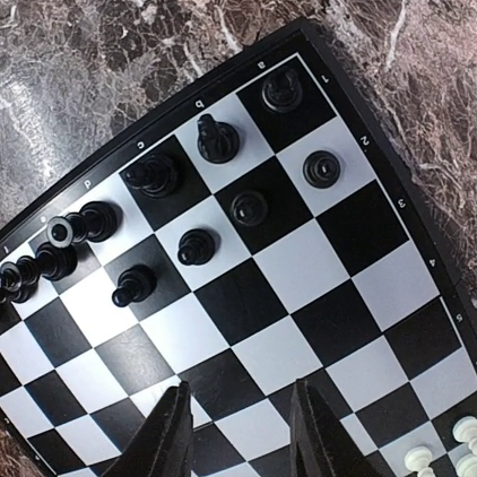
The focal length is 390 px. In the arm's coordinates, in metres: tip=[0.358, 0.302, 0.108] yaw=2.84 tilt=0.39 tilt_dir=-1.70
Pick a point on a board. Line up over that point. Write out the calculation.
Board: pixel (337, 293)
Spot straight below the gripper: (254, 312)
Error right in the image ≈ 0.037 m
Error up in the image ≈ 0.008 m
Image right, in the arm's axes = (cos(yaw), sin(yaw)) = (cos(2.84), sin(2.84)) = (-0.955, 0.297)
Image up, in the arm's axes = (-sin(yaw), cos(yaw)) = (-0.297, -0.955)
Move = error right × image right + error up × image up = 0.037 × (-0.955, 0.297) + 0.008 × (-0.297, -0.955) = (-0.038, 0.003) m
Target = tip + move = (0.358, 0.302) + (-0.038, 0.003) = (0.320, 0.305) m
Distance to move = √((-0.038)² + 0.003²) = 0.038 m
Lined up to begin with (within 0.02 m)? 0.038 ≥ 0.02, so no
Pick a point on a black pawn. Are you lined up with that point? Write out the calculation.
Black pawn: pixel (136, 282)
Spot straight below the gripper: (254, 312)
Error right in the image ≈ -0.052 m
Error up in the image ≈ 0.014 m
Image right, in the arm's axes = (cos(yaw), sin(yaw)) = (cos(2.84), sin(2.84)) = (-0.955, 0.297)
Image up, in the arm's axes = (-sin(yaw), cos(yaw)) = (-0.297, -0.955)
Move = error right × image right + error up × image up = -0.052 × (-0.955, 0.297) + 0.014 × (-0.297, -0.955) = (0.046, -0.029) m
Target = tip + move = (0.358, 0.302) + (0.046, -0.029) = (0.404, 0.273) m
Distance to move = √(0.046² + (-0.029)²) = 0.054 m
Lined up (within 0.02 m)? 0.054 ≥ 0.02, so no
